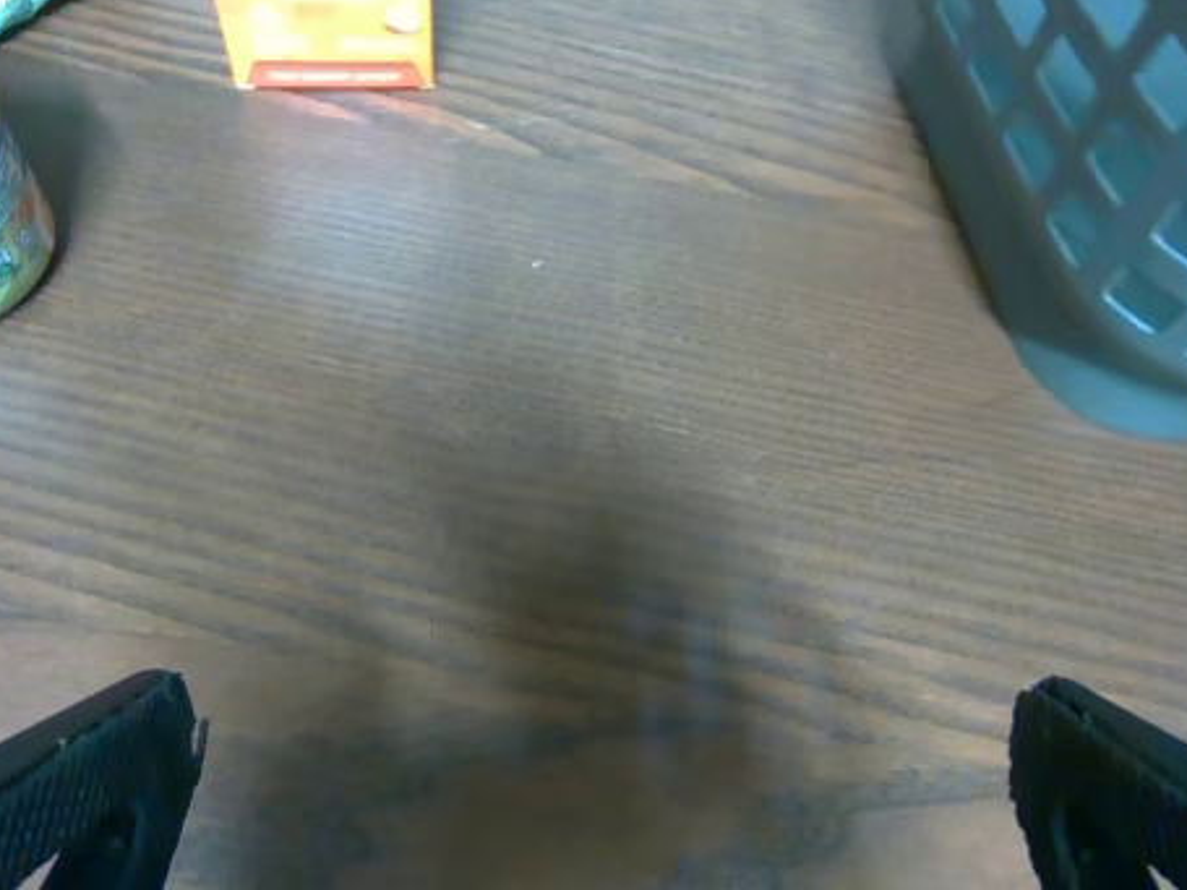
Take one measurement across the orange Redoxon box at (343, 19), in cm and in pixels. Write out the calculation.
Physical span ≈ 6.6 cm
Edges: (220, 19), (431, 19)
Span in the image = 431 − 220 = 211 px
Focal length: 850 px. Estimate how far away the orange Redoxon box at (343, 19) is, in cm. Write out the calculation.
Depth = focal length × physical span ÷ span in the image = 850 × 6.6 ÷ 211 = 26.6 cm
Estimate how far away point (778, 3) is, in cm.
36.6
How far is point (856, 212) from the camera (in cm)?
29.9
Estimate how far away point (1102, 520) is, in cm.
24.1
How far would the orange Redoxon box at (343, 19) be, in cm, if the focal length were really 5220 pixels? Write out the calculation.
Depth = focal length × physical span ÷ span in the image = 5220 × 6.6 ÷ 211 = 163.3 cm
